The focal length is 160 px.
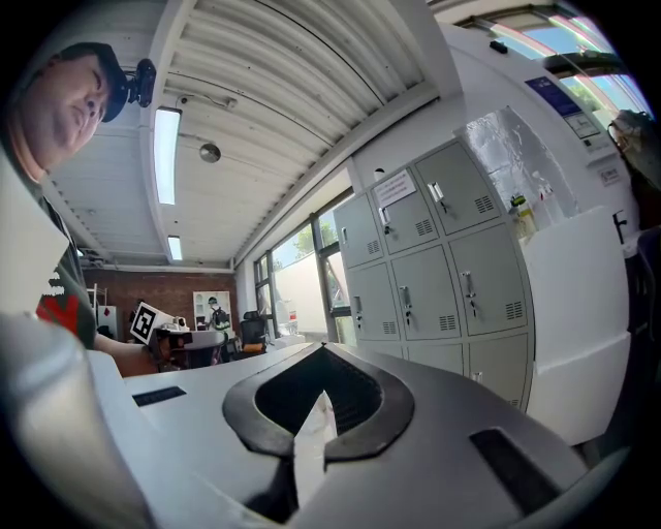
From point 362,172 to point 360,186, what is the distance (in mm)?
184

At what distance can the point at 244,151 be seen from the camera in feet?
4.48

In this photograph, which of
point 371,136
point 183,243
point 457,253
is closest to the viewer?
point 457,253

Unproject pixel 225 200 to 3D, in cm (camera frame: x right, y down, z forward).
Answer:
(-155.8, -99.8, 201.5)

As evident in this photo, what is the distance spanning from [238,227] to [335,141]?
2.39m

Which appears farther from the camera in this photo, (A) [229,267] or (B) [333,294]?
(A) [229,267]

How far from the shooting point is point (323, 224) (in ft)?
7.34

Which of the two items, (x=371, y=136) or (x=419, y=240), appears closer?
(x=419, y=240)

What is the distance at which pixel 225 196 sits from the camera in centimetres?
193.7

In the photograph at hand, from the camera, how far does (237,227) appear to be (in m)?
2.79

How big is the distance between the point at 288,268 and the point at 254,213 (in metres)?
1.17

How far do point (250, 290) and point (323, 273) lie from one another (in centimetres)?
265.3

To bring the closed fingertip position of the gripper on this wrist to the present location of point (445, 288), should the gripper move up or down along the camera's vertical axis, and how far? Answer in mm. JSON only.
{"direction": "down", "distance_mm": 42}

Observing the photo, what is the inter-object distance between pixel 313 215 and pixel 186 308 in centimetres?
407.3

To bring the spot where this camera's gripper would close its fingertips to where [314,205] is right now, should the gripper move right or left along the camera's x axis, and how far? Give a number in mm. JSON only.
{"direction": "left", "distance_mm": 195}

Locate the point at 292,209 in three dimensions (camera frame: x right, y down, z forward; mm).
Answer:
(-543, -873, 2256)

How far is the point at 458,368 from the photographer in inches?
19.30

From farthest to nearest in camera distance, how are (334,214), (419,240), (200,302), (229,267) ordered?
1. (229,267)
2. (200,302)
3. (334,214)
4. (419,240)

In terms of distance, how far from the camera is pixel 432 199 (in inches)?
24.62

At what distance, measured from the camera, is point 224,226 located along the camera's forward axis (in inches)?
104.33

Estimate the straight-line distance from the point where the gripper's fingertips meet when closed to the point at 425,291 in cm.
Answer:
70.1

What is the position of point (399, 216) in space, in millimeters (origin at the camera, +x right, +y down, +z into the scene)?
(365, -261, 748)

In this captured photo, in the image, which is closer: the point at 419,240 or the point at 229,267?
the point at 419,240

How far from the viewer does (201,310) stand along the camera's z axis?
134.28 inches

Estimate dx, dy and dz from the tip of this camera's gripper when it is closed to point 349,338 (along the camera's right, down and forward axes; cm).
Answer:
(27.2, 85.3, 175.9)

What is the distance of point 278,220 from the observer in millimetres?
2540

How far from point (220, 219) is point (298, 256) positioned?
5.204 ft
